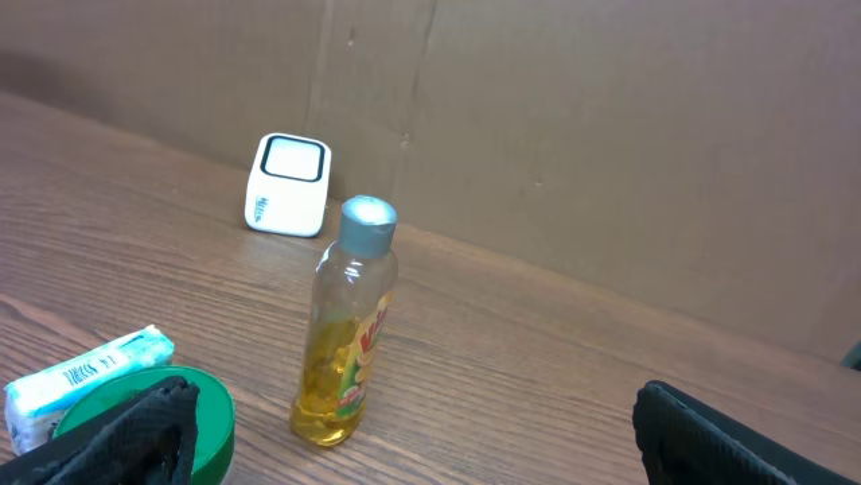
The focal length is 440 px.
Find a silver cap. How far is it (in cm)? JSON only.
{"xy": [367, 228], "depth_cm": 23.1}
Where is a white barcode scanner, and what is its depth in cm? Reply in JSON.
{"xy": [287, 185], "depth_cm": 50.6}
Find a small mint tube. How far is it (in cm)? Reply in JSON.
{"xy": [88, 375], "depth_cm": 23.2}
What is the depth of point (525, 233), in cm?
62.2
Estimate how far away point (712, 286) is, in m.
0.591
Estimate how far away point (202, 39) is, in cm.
62.4
